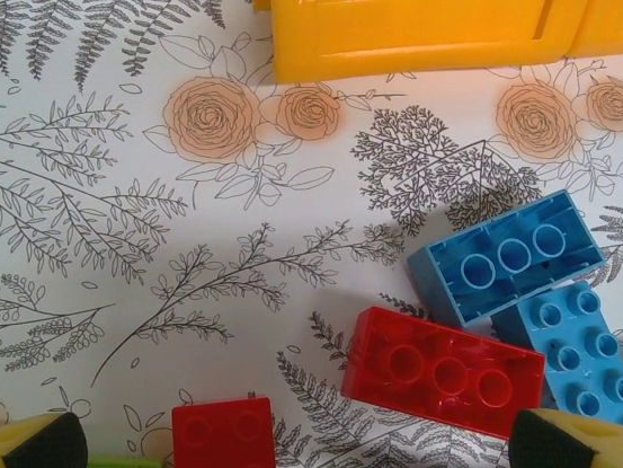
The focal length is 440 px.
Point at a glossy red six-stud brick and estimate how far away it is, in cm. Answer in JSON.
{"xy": [412, 365], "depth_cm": 14.9}
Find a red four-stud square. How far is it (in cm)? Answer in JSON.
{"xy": [224, 461], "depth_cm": 13.5}
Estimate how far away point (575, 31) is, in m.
0.175
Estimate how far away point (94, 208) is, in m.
0.170
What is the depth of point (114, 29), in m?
0.189
